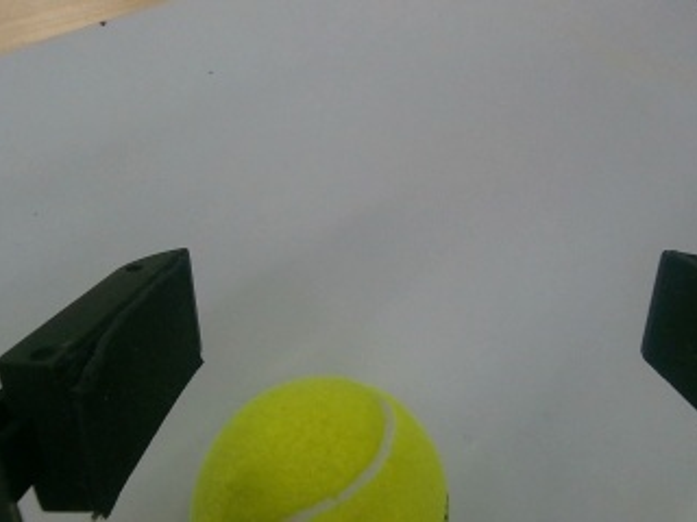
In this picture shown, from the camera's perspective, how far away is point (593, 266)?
223 millimetres

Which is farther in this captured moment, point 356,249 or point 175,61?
point 175,61

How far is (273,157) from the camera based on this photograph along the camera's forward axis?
21.6cm

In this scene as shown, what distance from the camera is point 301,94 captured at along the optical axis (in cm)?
23.6

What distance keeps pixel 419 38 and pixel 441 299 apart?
162 mm

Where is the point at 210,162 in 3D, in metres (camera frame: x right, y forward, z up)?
(-0.060, 0.209, 0.043)

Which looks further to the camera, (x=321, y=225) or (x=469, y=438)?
(x=321, y=225)

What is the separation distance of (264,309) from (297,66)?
133 millimetres

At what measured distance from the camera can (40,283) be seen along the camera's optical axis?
0.174m

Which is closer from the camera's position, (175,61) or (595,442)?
(595,442)

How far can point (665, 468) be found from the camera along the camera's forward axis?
18.5 centimetres

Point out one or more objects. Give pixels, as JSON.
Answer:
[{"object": "ball", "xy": [319, 451]}]

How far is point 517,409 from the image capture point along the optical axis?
185 mm

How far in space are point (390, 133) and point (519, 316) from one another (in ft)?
0.355

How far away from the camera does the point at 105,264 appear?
181mm

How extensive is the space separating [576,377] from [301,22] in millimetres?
226

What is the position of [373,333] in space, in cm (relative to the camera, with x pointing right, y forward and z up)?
(1.0, 18.8, -2.9)

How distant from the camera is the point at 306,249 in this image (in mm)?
199
